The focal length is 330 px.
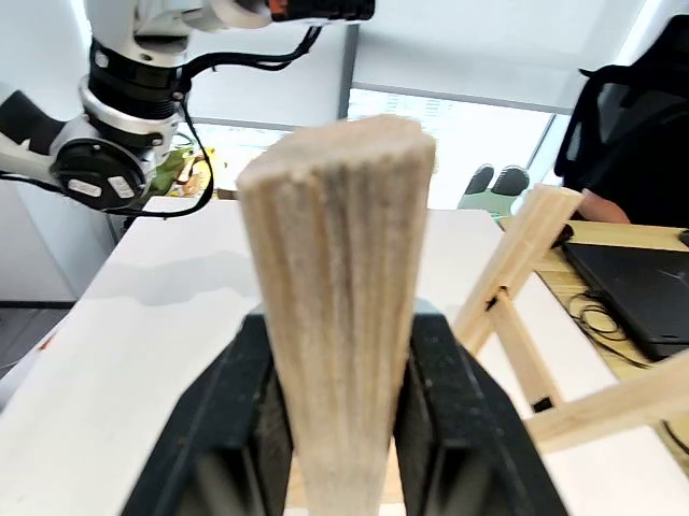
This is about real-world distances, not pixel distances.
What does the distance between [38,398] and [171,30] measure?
0.372 meters

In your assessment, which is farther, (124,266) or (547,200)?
(124,266)

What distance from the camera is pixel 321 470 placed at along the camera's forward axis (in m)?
0.081

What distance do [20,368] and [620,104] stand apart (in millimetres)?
1759

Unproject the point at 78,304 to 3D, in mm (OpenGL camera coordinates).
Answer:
(-349, -37, -430)

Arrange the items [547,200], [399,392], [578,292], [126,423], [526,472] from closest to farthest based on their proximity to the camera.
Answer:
[526,472]
[399,392]
[547,200]
[126,423]
[578,292]

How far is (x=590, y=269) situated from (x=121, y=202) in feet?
2.305

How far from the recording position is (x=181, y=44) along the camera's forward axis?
265 millimetres

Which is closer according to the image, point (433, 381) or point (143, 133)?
point (433, 381)

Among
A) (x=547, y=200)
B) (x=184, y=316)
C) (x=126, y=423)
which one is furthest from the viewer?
(x=184, y=316)

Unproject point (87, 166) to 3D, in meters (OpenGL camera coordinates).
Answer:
(-0.220, 0.095, -0.281)

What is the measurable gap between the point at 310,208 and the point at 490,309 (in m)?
0.310

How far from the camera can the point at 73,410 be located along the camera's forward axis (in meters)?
0.329

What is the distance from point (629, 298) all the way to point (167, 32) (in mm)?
690

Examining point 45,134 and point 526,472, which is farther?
point 45,134

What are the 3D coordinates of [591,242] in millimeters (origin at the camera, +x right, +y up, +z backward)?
(521, 73, -690)

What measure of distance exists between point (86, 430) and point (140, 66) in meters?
0.333

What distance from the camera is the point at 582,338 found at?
471 mm

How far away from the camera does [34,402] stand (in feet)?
1.082

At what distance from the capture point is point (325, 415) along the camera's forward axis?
2.74 inches

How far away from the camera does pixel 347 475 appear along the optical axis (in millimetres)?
84

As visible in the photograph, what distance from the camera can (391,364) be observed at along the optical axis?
65 mm

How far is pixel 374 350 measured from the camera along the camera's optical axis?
0.206 feet
